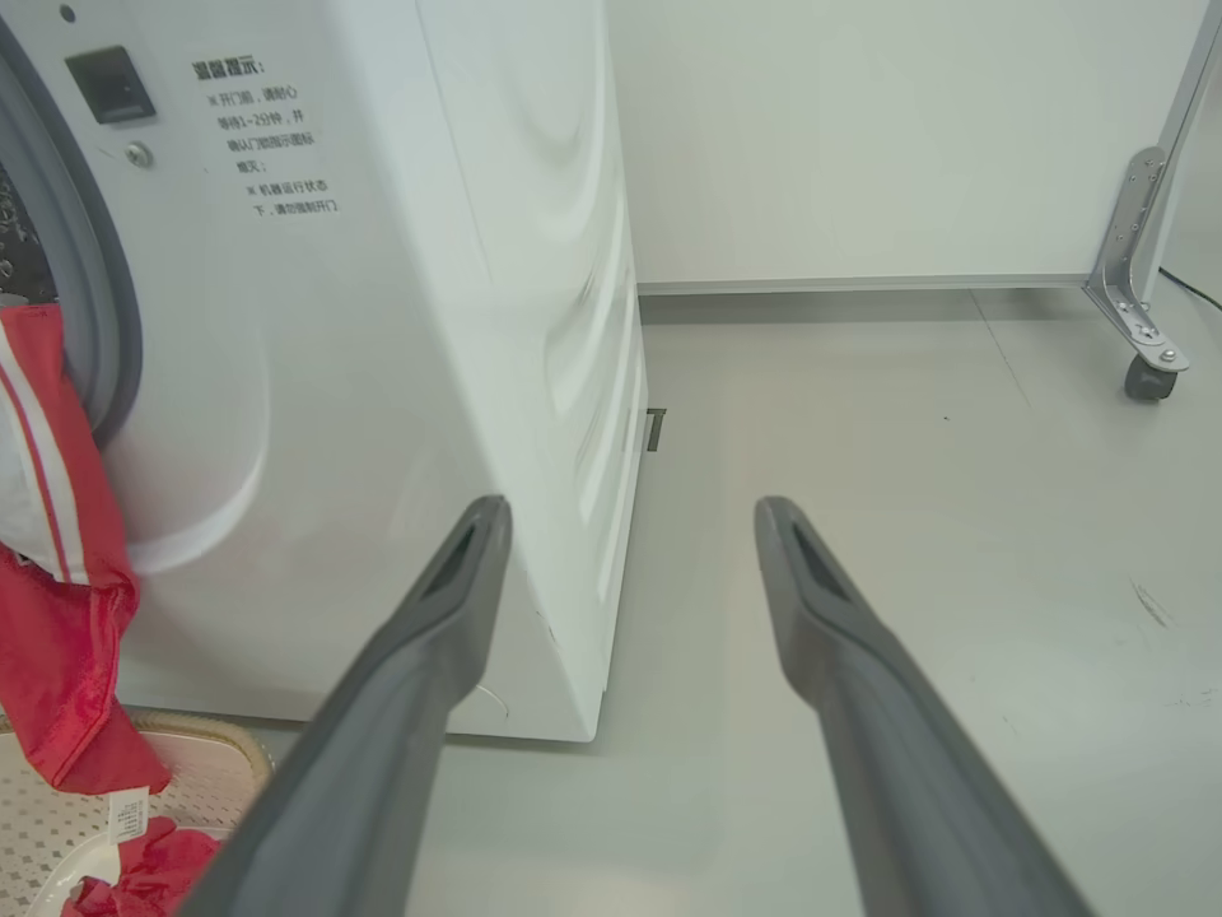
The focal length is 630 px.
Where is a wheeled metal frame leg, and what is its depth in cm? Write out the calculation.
Pixel: (1148, 383)
Opposite edges: (1123, 185), (1144, 400)
Size in the image = √((1144 − 1123)² + (400 − 185)²) = 216 px
Physical size ≈ 26.8 cm
Distance = focal length × physical size / size in the image = 630 × 26.8 / 216 = 78.2 cm
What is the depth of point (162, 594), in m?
0.403
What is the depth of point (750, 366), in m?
0.895
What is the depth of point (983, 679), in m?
0.532
